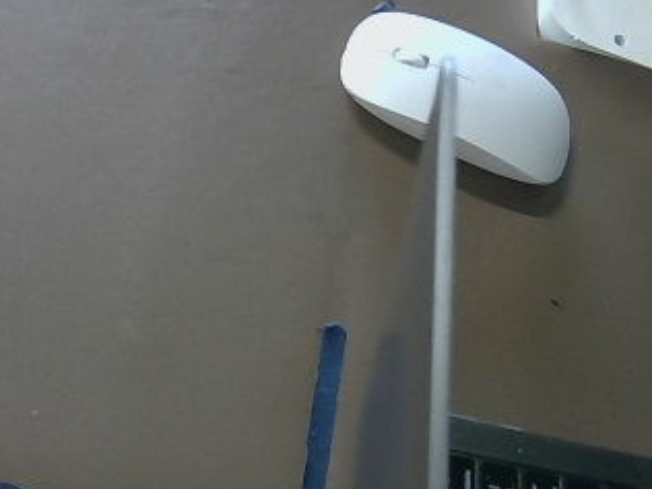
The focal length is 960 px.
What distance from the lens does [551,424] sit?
1.282ft

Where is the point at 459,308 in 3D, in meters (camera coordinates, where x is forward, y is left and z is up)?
(0.399, -0.055, -0.027)

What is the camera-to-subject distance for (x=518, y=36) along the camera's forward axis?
18.72 inches

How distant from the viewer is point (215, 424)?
344mm

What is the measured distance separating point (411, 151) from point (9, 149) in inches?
6.63

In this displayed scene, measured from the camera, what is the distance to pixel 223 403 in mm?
349

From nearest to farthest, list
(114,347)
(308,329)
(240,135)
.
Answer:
(114,347) < (308,329) < (240,135)

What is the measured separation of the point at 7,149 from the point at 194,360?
0.11 meters

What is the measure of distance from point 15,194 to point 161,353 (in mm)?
80

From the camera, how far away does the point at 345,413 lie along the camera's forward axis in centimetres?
36.1

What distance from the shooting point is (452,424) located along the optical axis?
36.7 cm

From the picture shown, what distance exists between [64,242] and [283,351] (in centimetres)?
9.1

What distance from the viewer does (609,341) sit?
418mm

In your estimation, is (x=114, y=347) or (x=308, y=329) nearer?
(x=114, y=347)

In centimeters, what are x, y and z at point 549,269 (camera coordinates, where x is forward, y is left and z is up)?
(42.3, -9.9, -1.1)

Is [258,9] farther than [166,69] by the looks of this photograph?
Yes

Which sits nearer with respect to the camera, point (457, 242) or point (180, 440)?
point (180, 440)

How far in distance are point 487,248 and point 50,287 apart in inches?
7.25

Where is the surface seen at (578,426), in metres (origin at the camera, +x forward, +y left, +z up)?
(0.395, -0.105, -0.075)

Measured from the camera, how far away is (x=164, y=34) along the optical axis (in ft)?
1.33

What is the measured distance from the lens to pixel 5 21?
15.08 inches

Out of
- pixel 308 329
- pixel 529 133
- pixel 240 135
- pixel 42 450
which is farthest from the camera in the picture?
pixel 529 133

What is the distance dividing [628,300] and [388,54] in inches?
6.04
